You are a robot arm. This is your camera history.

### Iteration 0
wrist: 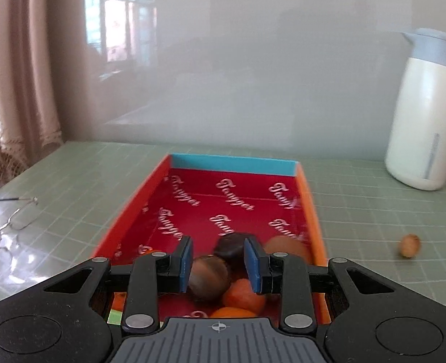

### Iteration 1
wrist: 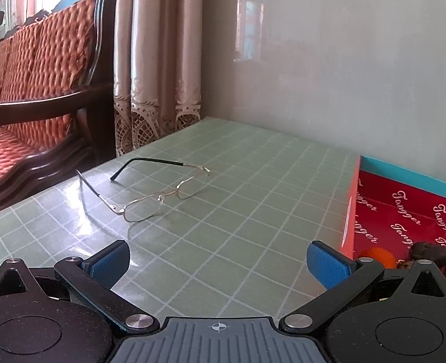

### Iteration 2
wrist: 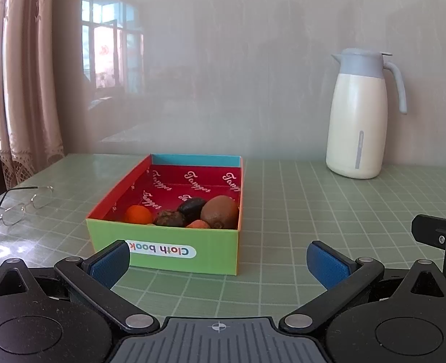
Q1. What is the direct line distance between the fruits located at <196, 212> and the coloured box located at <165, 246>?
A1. roughly 9.7 cm

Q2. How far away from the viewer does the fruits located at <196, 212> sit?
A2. Estimated at 35.6 cm.

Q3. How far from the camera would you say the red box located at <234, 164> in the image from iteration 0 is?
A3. Roughly 34.3 cm.

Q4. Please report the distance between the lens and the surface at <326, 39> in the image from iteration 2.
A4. 53.8 cm.

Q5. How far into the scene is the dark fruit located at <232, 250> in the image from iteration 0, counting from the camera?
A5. Depth: 23.1 cm.

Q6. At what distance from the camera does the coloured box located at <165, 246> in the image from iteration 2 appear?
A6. About 26.5 cm.

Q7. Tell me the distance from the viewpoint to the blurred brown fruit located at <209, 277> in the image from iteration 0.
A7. It's roughly 20.4 cm from the lens.

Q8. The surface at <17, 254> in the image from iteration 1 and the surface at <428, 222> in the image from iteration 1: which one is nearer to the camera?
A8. It looks like the surface at <17, 254> in the image from iteration 1 is nearer.

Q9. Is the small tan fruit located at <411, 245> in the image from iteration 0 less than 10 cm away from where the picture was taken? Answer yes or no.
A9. no

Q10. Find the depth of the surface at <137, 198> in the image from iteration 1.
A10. I'd estimate 30.6 cm.

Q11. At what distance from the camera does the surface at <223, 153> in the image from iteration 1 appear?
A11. About 43.6 cm.

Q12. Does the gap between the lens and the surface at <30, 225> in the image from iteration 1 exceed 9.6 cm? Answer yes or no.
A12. yes

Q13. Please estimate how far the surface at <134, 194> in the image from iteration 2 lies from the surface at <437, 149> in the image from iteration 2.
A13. Straight line: 75.6 cm.

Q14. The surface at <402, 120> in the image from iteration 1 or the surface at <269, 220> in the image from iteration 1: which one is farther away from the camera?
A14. My answer is the surface at <402, 120> in the image from iteration 1.

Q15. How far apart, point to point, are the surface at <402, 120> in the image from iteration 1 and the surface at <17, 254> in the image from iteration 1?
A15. Approximately 63.0 cm.

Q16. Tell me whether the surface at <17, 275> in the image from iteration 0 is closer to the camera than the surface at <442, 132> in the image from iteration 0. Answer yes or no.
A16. yes

